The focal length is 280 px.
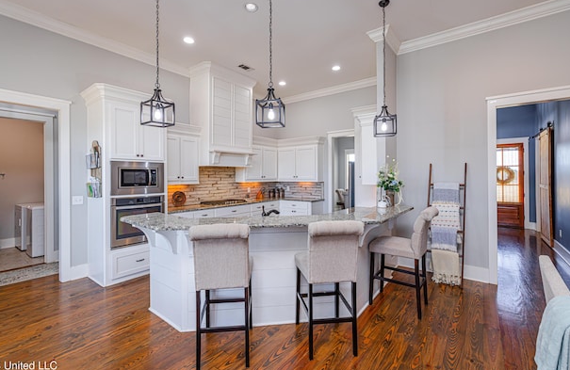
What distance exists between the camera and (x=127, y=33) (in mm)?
3821

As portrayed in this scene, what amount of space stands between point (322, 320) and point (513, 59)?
12.8 ft

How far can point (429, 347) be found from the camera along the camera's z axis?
2.27 m

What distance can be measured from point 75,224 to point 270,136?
4.53 metres

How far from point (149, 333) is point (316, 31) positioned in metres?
4.06

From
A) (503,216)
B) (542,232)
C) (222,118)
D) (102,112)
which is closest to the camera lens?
(102,112)

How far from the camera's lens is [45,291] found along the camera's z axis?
3.32 metres

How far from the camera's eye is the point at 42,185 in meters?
5.58

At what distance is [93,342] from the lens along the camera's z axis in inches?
91.2

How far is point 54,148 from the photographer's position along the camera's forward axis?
4.09 metres

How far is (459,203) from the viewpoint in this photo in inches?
151

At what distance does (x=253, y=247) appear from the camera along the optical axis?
2.51m

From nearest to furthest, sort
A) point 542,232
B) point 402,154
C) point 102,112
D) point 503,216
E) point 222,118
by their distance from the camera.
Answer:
point 102,112 < point 402,154 < point 222,118 < point 542,232 < point 503,216

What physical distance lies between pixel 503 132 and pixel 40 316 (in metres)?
9.71

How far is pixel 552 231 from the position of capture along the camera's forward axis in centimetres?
534

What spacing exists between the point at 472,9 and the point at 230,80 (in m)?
3.72

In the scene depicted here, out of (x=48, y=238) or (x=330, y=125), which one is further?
(x=330, y=125)

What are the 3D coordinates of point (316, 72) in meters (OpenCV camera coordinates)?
(0.58, -2.14, 5.33)

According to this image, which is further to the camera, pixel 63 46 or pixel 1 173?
pixel 1 173

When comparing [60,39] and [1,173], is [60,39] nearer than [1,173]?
Yes

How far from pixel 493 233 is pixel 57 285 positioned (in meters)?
5.66

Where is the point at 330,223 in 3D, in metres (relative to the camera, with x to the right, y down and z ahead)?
(0.32, 0.28, 2.01)

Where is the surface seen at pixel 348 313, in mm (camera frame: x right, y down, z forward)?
(602, 1238, 2684)
